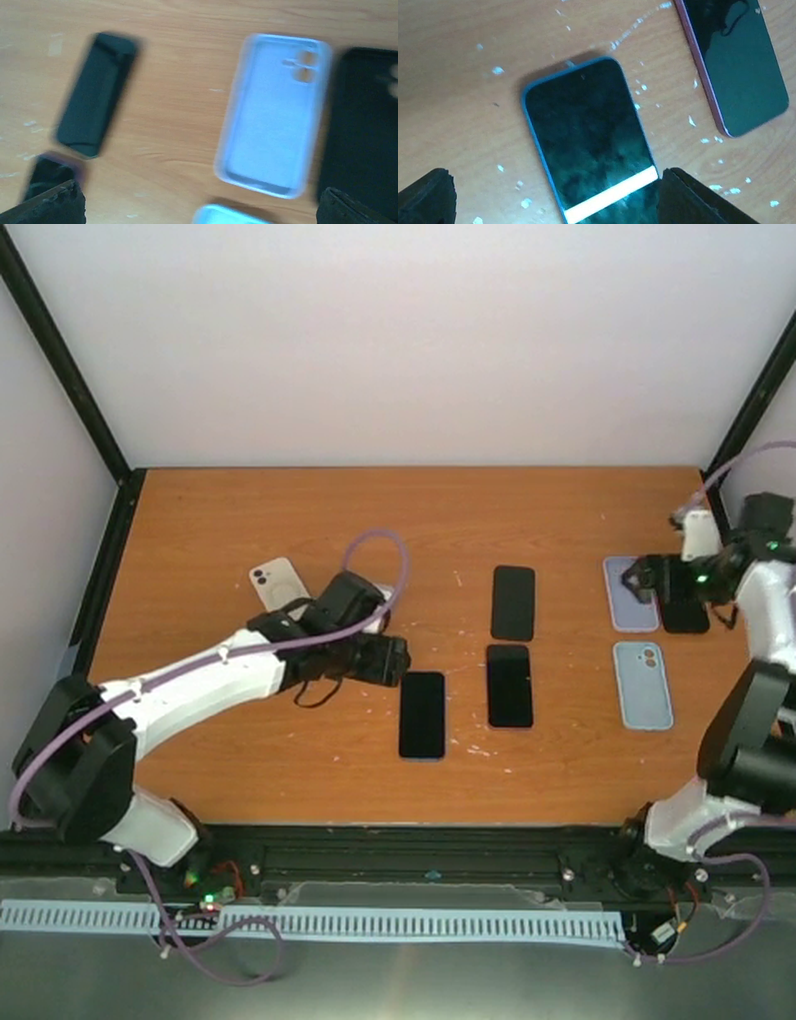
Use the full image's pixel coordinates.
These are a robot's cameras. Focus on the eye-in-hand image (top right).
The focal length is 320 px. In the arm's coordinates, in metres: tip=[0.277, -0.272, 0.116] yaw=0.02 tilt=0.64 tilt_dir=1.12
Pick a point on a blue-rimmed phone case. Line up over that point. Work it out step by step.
Blue-rimmed phone case: at (591, 151)
Going straight down, the gripper lands at: (501, 148)
Error right in the image ~ 0.056 m
Error up in the image ~ -0.004 m
Image right, in the arm's axes = (cos(yaw), sin(yaw)) = (cos(0.02), sin(0.02)) = (1.000, 0.020)
Image up, in the arm's axes = (-sin(yaw), cos(yaw)) = (-0.020, 1.000)
Move = error right * image right + error up * image up = 0.056 * (1.000, 0.020) + (-0.004) * (-0.020, 1.000) = (0.056, -0.003) m
Goal = tip + move = (0.277, -0.272) + (0.056, -0.003) = (0.333, -0.275) m
Length of the move = sqrt(0.056**2 + (-0.003)**2) = 0.056 m
Lined up already (within 0.02 m)? 0.056 >= 0.02, so no
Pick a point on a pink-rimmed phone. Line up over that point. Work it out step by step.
Pink-rimmed phone: at (730, 37)
Going straight down, the gripper lands at: (501, 148)
Error right in the image ~ 0.175 m
Error up in the image ~ 0.078 m
Image right, in the arm's axes = (cos(yaw), sin(yaw)) = (cos(0.02), sin(0.02)) = (1.000, 0.020)
Image up, in the arm's axes = (-sin(yaw), cos(yaw)) = (-0.020, 1.000)
Move = error right * image right + error up * image up = 0.175 * (1.000, 0.020) + 0.078 * (-0.020, 1.000) = (0.173, 0.082) m
Goal = tip + move = (0.277, -0.272) + (0.173, 0.082) = (0.450, -0.190) m
Length of the move = sqrt(0.173**2 + 0.082**2) = 0.191 m
Lined up already (within 0.02 m)? 0.191 >= 0.02, so no
